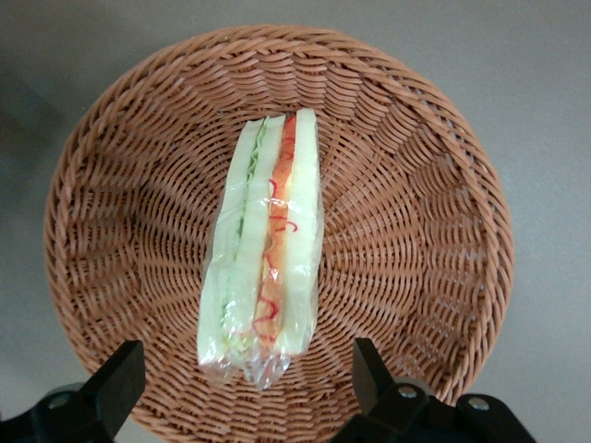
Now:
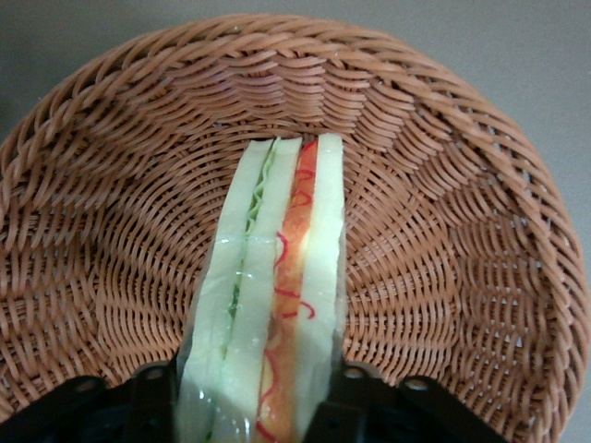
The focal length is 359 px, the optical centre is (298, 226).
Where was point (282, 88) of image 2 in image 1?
[264, 78]
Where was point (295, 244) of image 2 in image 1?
[281, 184]
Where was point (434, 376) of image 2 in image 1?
[410, 299]
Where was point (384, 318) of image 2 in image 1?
[363, 252]
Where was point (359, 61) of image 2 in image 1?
[315, 51]
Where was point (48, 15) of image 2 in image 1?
[86, 44]
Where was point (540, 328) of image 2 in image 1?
[477, 239]
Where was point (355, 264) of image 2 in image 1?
[335, 210]
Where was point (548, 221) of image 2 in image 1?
[470, 156]
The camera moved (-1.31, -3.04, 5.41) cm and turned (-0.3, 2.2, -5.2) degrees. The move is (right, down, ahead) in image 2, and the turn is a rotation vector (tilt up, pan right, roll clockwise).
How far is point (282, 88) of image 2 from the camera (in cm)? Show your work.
In image 1: (264, 78)
Lens distortion: small
With the camera's turn undone = (264, 78) rotated by (0.3, -2.2, 5.2) degrees = (264, 72)
Parallax in x = 264 - 282 = -18 px
Pixels from centre = 264 - 298 = -34 px
Depth = (focal length * move right - pixels from centre * move ahead) / parallax = (359 * (-1.31) - (-34) * 5.41) / (-18) = (-470.29 - (-183.94)) / (-18) = -286.35 / (-18) = 15.9 cm
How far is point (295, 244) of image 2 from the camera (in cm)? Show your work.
In image 1: (281, 184)
Lens distortion: small
With the camera's turn undone = (281, 184) rotated by (0.3, -2.2, 5.2) degrees = (271, 180)
Parallax in y = 180 - 244 = -64 px
Pixels from centre = 180 - 226 = -46 px
Depth = (focal length * move down - pixels from centre * move ahead) / parallax = (359 * (-3.04) - (-46) * 5.41) / (-64) = (-1091.36 - (-248.86)) / (-64) = -842.5 / (-64) = 13.2 cm
